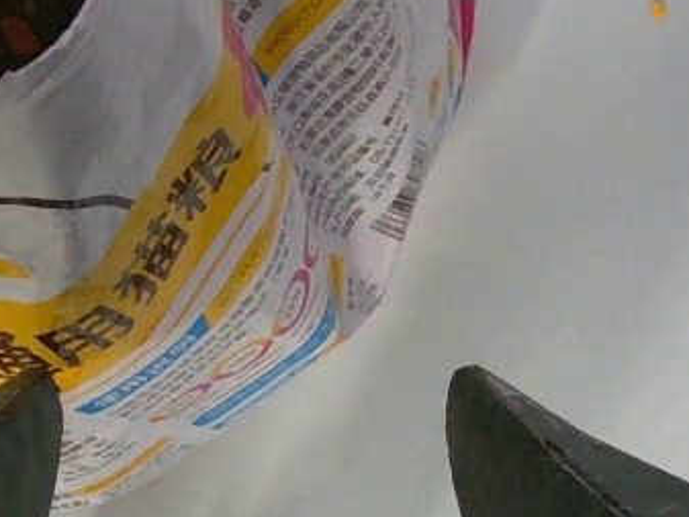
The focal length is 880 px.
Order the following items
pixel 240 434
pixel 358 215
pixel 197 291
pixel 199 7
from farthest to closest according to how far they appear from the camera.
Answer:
pixel 240 434
pixel 358 215
pixel 197 291
pixel 199 7

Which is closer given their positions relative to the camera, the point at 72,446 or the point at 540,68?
the point at 72,446

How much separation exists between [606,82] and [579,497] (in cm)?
34.8

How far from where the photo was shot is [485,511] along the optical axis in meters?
0.127

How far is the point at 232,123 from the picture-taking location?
0.487 feet

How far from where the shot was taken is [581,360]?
0.411 meters

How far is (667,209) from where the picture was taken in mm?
412

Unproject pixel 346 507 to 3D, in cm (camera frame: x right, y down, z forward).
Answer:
(0.0, 11.6, 40.7)

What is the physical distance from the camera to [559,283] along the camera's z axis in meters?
0.411

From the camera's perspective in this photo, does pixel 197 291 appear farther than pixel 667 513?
Yes

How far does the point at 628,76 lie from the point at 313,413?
0.209 m

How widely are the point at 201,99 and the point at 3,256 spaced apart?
0.038 metres

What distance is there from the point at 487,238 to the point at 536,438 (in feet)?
1.002

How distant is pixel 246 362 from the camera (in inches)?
8.60

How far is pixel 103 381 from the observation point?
0.168m

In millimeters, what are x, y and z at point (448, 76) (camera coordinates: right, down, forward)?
(35, -63, 311)

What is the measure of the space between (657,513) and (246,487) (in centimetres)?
33.8

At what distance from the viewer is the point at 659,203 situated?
0.412m

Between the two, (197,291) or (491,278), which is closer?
(197,291)

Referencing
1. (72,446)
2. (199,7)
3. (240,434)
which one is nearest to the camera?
(199,7)

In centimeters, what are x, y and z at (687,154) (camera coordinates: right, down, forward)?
(15.2, -4.6, 41.3)

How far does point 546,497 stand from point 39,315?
81mm

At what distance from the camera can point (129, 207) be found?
13.3 centimetres
